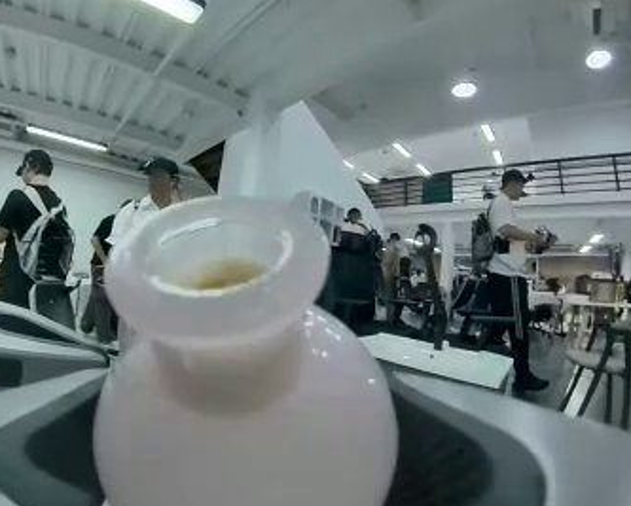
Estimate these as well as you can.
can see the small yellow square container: No.
pixel of the container: 243,402
nearer to lens (point 162,355 / point 251,72): Point 162,355.
point 80,46 depth estimate: 147 centimetres.
